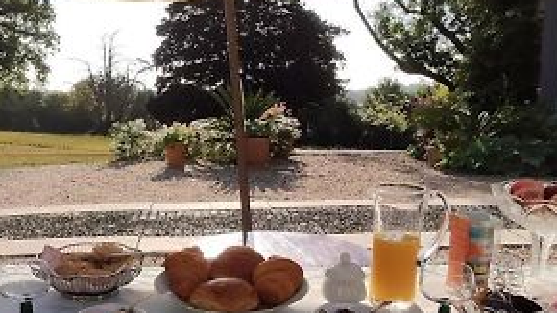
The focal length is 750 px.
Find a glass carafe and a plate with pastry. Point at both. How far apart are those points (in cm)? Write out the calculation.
Glass carafe: pixel (400, 239), depth ≈ 120.5 cm
Plate with pastry: pixel (233, 281), depth ≈ 114.9 cm
Offset across the image ≈ 27.6 cm
Depth offset = 120.5 - 114.9 = 5.6 cm
Total distance = sqrt(offset across the image^2 + depth offset^2) = sqrt(27.6^2 + 5.6^2) = 28.2 cm
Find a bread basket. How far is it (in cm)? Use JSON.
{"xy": [95, 279], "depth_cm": 123.7}
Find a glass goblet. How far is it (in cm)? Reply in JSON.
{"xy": [446, 298], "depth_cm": 113.8}
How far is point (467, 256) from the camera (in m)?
1.231
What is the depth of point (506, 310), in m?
1.093
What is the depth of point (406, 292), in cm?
121.8
